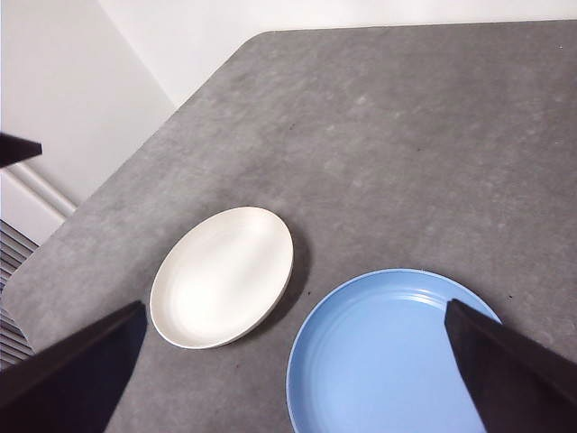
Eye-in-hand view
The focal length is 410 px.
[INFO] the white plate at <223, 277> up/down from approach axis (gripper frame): down by 0.191 m
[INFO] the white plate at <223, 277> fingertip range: 0.412 m
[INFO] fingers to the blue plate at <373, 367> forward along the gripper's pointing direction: 0.198 m
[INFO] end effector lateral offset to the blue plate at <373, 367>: right by 0.072 m
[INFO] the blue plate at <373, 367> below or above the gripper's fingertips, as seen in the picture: below
